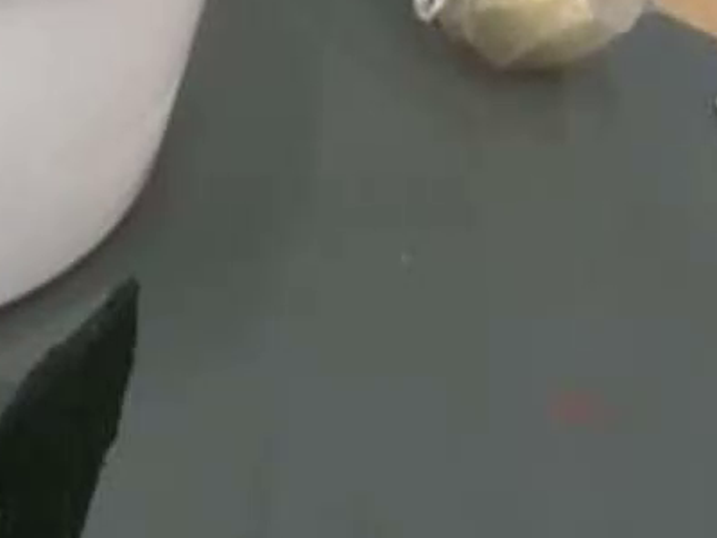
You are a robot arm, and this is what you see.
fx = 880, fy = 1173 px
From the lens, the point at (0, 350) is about 22.6 centimeters away.
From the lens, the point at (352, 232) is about 29.8 centimeters away.
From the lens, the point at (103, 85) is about 20.2 centimeters away.
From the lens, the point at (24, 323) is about 23.2 centimeters away.
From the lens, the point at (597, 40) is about 37.3 centimeters away.
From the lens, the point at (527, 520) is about 24.5 centimeters away.
